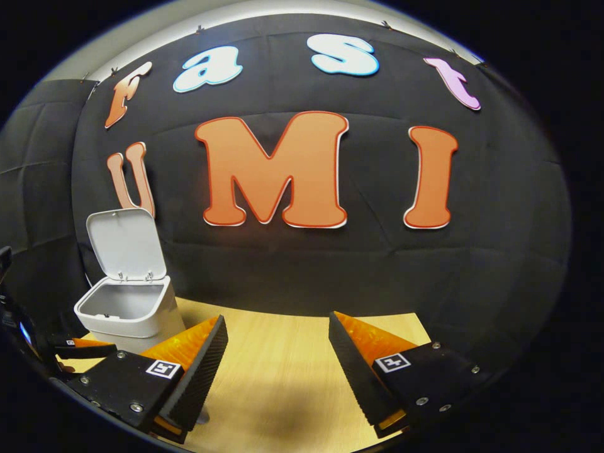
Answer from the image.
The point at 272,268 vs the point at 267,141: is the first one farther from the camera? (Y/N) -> Y
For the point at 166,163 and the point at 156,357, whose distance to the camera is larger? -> The point at 166,163
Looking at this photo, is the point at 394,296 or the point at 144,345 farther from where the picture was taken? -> The point at 394,296
